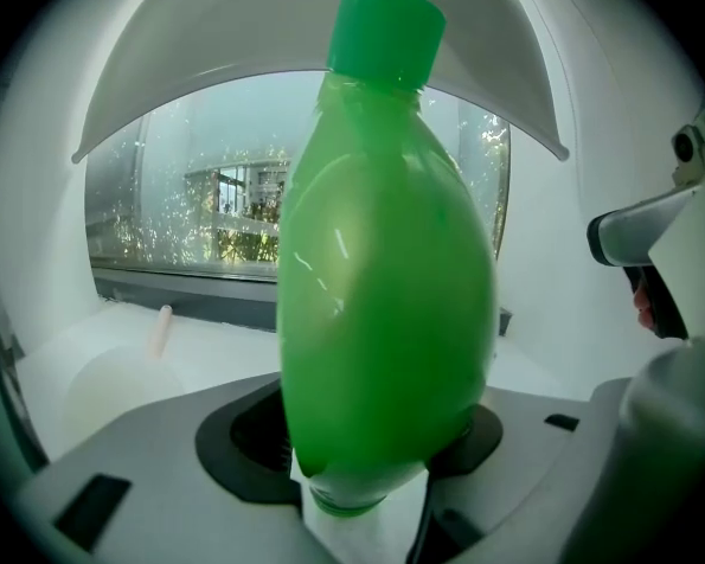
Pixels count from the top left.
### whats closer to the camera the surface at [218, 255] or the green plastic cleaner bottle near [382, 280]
the green plastic cleaner bottle near [382, 280]

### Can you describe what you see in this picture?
A green bottle stands upright close to the camera between the gripper's jaws, with white surfaces and a window behind it and part of someone's hand at the right edge.

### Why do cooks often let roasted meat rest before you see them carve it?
Resting helps the meat hold on to its juices when it is cut.

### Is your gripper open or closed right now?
Partly open, around a bottle

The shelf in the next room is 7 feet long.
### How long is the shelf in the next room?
The shelf in the next room is 7 feet long.

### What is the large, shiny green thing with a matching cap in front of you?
A green plastic bottle

